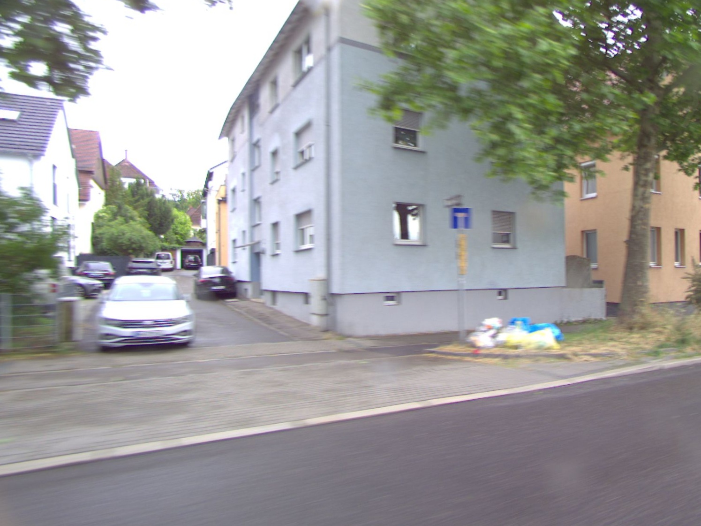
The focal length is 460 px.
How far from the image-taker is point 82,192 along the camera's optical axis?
1432 inches

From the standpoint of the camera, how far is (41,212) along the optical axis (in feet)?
36.3

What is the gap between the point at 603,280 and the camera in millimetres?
18824

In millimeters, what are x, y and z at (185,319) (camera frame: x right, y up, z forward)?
(-3625, -1211, 10621)

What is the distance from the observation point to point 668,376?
642cm

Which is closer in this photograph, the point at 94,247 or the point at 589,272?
the point at 589,272

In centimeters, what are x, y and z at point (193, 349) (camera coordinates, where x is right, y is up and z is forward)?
(-326, -175, 1002)

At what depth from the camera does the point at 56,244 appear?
10626 millimetres

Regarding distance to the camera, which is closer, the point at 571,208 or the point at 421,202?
the point at 421,202

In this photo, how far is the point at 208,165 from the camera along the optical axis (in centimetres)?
3916

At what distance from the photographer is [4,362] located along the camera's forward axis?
334 inches

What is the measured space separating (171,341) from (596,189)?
17473mm

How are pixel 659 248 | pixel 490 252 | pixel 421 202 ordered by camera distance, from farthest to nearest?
pixel 659 248
pixel 490 252
pixel 421 202

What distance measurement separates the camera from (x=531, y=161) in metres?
6.11

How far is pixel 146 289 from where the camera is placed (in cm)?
1014

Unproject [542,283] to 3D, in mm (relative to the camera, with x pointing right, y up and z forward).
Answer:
(6701, -675, 15538)

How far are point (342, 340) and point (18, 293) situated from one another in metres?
6.96

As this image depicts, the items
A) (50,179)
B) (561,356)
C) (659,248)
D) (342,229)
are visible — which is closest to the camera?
(561,356)

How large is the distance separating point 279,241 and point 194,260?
37.3 metres

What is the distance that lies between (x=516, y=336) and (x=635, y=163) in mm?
5041

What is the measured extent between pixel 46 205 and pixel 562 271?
1549cm

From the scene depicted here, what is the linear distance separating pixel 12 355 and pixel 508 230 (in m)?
13.2

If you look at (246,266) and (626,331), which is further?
(246,266)
